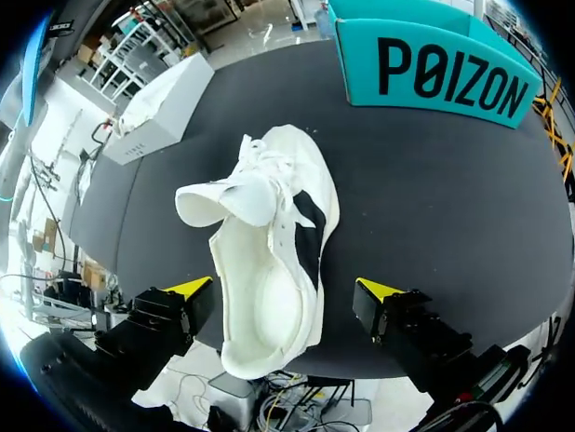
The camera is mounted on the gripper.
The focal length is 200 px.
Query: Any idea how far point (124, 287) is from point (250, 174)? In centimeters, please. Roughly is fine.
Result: 48 centimeters
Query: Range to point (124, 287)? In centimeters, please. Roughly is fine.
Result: 35 centimeters
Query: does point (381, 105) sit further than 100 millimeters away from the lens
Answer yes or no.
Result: yes
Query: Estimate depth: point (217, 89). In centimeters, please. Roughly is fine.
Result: 43 centimeters
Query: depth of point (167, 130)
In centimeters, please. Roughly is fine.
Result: 36 centimeters
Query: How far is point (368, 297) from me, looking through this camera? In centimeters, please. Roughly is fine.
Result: 9 centimeters
